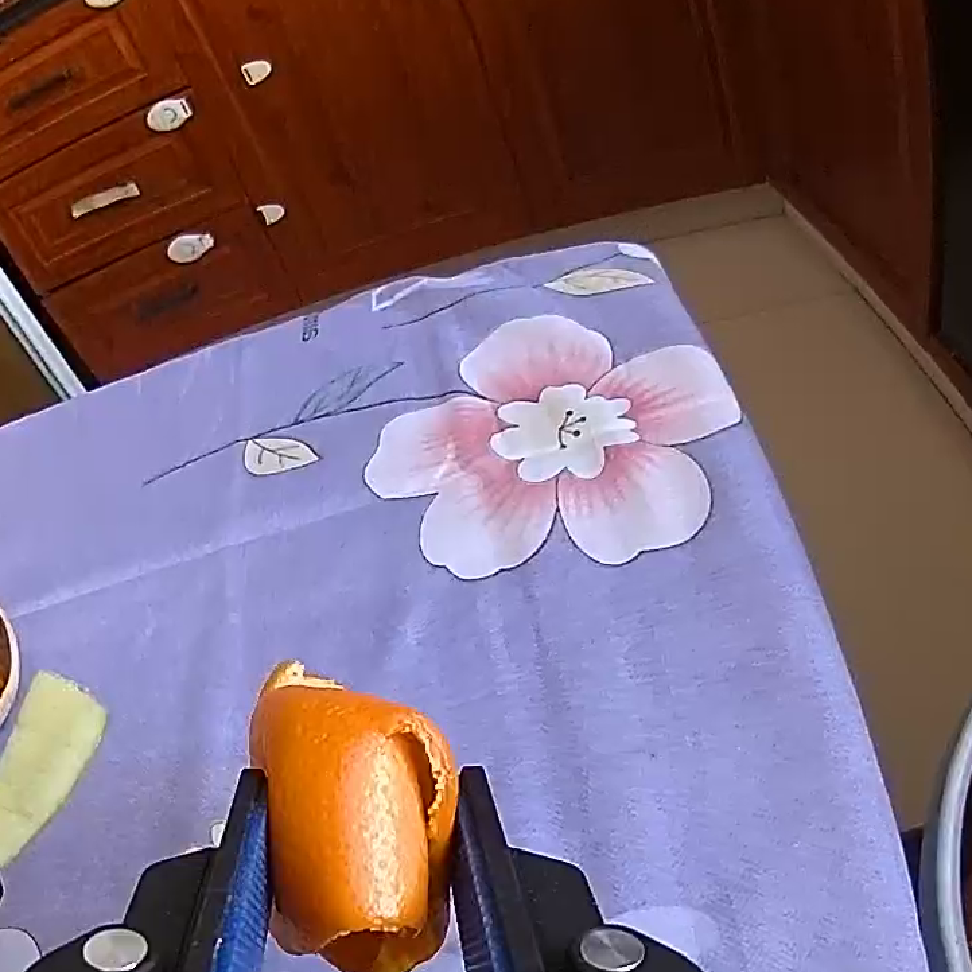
[request] What gripper opening do I need for the curled orange peel in cm? Return JSON.
[reply] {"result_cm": 2.4}
[request] How far off is the curled orange peel from whoever took this picture in cm? Return JSON.
[reply] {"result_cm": 10.2}
